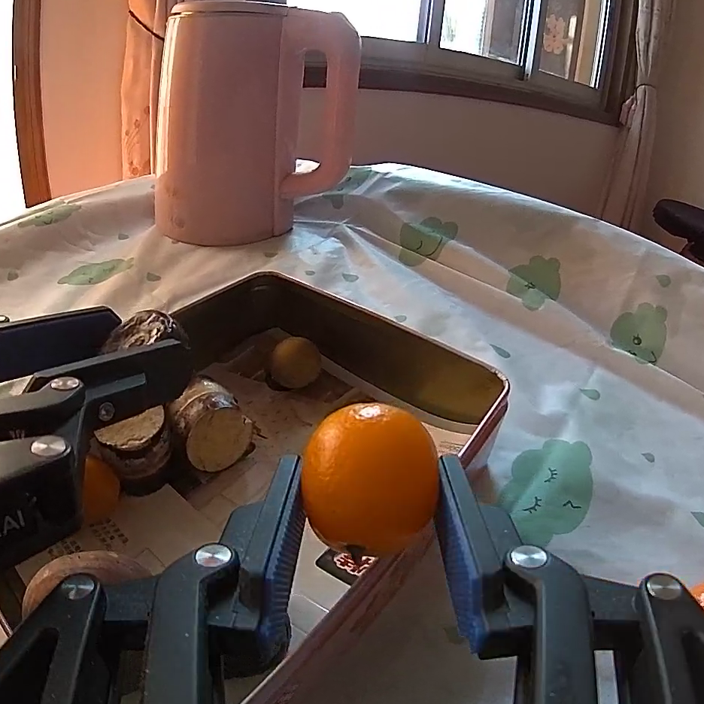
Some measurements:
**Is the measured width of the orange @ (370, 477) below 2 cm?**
no

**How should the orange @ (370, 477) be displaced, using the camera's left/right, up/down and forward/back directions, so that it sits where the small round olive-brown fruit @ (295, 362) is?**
3.6 cm to the left; 2.2 cm up; 12.8 cm forward

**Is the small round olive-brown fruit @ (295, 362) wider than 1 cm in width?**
yes

